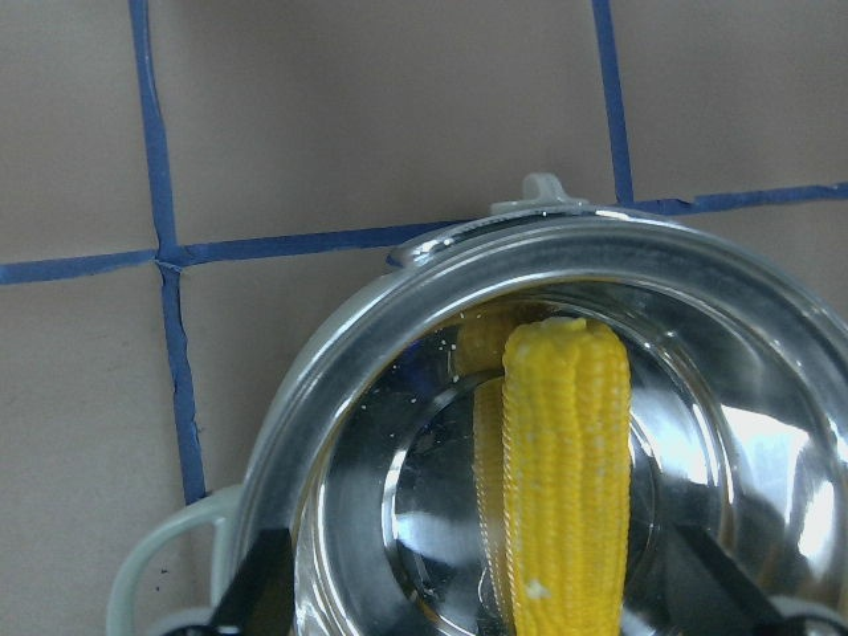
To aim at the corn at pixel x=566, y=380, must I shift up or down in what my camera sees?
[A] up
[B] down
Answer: A
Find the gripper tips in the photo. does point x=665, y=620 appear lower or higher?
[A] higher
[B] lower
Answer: B
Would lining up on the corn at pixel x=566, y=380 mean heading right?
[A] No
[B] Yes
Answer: B
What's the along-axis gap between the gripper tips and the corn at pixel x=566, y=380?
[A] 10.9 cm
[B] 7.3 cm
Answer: B
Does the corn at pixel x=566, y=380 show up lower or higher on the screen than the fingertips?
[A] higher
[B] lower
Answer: A
